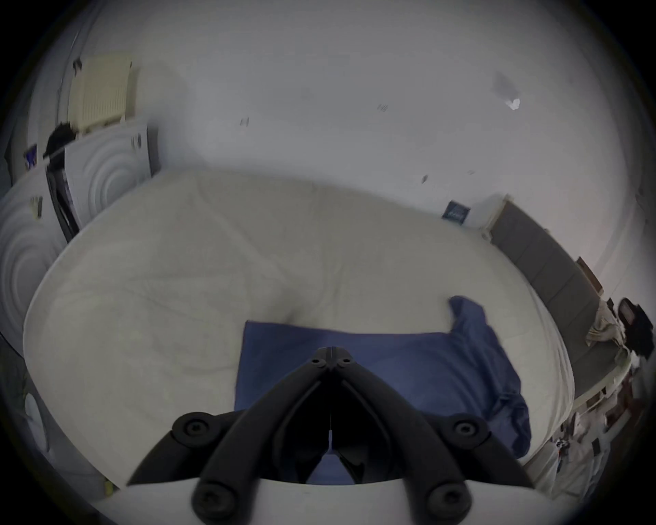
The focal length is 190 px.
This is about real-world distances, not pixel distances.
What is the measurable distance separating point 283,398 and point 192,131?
1262mm

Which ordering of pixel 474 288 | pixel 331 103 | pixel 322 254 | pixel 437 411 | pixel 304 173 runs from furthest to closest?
pixel 304 173 > pixel 331 103 > pixel 474 288 > pixel 322 254 > pixel 437 411

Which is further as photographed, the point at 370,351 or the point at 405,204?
the point at 405,204

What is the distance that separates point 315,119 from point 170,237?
78.6 centimetres

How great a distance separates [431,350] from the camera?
33.3cm

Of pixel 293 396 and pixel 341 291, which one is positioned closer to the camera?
pixel 293 396

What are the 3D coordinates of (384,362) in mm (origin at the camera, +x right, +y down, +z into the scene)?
(98, 172, 302)

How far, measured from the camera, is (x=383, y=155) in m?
0.857

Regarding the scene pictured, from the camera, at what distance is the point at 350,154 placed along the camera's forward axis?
86.5 centimetres

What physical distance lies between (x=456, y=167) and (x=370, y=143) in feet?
1.704

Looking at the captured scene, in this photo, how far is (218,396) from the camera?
202mm

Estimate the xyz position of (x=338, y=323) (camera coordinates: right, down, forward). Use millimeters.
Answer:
(18, 110, 341)

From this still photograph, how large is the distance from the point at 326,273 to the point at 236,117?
36.44 inches

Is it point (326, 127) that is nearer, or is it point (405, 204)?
point (326, 127)

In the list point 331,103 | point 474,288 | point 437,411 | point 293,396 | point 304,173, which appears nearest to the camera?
point 293,396

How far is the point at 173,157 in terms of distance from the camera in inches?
31.92

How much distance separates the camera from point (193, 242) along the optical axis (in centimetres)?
39.2

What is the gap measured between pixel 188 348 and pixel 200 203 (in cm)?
46.8

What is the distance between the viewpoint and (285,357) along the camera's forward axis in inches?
10.73

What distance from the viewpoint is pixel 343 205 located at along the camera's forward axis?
28.60 inches

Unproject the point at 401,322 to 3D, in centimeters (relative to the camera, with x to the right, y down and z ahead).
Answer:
(15.2, 12.4, 37.5)

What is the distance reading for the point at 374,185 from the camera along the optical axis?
0.967 m

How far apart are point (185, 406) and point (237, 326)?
15.8cm
